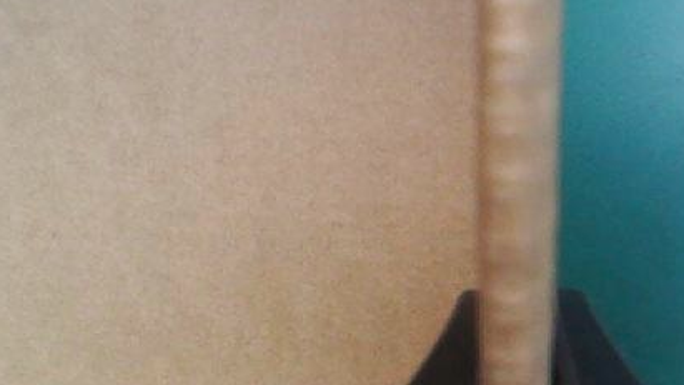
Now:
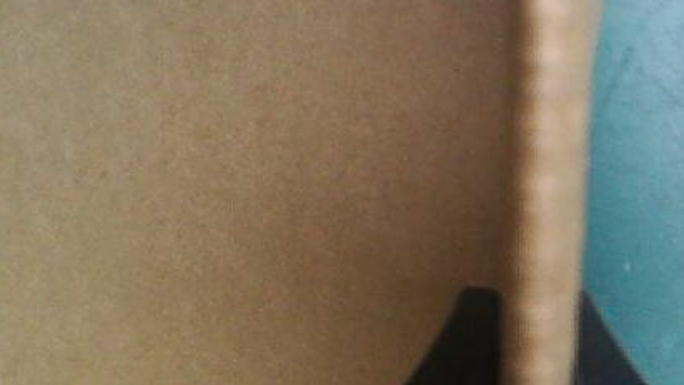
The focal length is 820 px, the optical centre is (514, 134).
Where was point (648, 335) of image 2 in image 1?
out of view
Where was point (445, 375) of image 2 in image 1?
on the gripper
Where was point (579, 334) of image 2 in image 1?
on the gripper
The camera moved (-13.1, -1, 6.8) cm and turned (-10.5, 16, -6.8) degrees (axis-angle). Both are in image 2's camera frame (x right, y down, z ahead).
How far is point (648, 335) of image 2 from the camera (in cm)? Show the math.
Same point in image 1: out of view, so can't triangulate
Estimated depth ≈ 25.5 cm
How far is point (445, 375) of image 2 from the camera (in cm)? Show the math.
Same point in image 1: it moves with the camera, so can't triangulate
Estimated depth ≈ 9.2 cm
